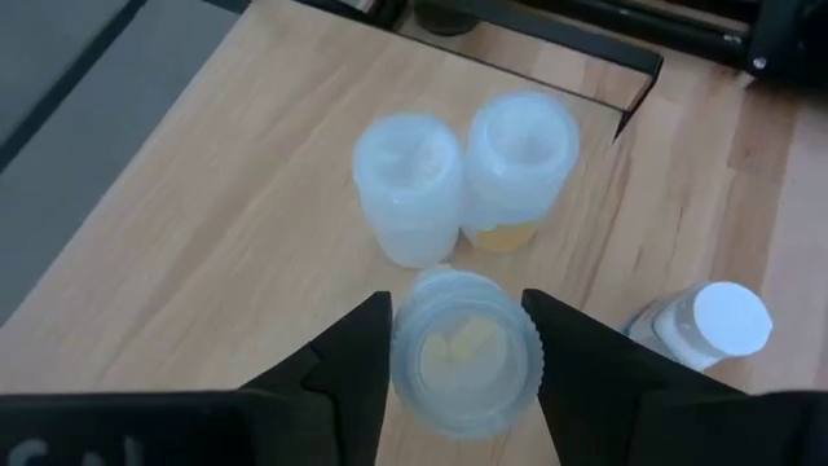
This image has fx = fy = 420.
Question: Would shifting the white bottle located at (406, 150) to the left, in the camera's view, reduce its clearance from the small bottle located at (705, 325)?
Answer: no

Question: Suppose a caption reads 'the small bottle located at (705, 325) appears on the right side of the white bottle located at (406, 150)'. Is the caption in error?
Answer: no

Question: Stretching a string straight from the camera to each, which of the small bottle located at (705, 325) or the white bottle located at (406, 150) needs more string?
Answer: the small bottle

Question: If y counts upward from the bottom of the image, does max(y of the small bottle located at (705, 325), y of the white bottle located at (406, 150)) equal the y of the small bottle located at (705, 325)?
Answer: no

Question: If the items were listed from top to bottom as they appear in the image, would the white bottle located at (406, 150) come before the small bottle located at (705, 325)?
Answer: yes

